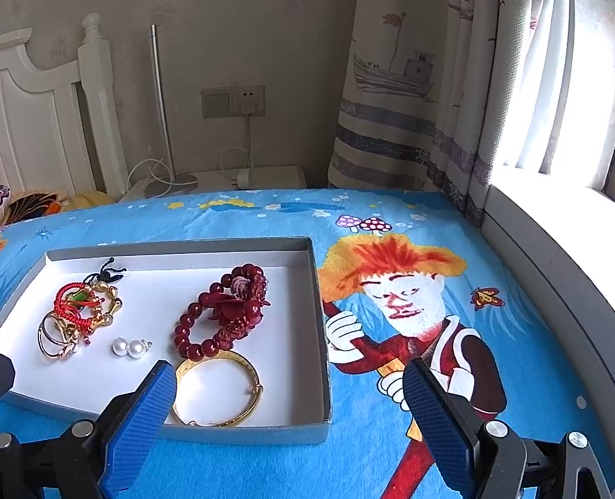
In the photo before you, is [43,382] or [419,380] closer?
[419,380]

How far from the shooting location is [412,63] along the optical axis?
0.48m

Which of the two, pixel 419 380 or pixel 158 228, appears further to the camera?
pixel 158 228

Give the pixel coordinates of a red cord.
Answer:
(76, 320)

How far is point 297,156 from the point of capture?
89.9cm

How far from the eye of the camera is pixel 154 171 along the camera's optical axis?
799 millimetres

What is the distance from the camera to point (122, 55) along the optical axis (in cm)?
65.4

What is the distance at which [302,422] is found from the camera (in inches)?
6.59

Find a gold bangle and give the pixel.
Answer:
(216,396)

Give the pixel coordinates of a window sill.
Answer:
(595,302)

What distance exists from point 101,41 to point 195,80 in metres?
0.31

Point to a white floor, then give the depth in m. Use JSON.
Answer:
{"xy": [292, 352], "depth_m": 0.211}

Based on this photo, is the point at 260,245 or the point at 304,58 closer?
the point at 260,245

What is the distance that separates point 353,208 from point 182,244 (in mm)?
216

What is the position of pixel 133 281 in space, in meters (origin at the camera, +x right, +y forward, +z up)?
(-0.165, 0.266, -0.027)

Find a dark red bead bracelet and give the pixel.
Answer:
(224,317)

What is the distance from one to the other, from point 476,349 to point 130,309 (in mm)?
289

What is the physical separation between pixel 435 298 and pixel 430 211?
176 mm

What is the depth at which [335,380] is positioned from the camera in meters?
0.20

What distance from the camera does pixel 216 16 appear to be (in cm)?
64.7

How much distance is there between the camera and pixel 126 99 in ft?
2.40

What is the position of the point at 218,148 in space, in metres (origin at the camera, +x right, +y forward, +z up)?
(-0.252, 0.862, 0.299)
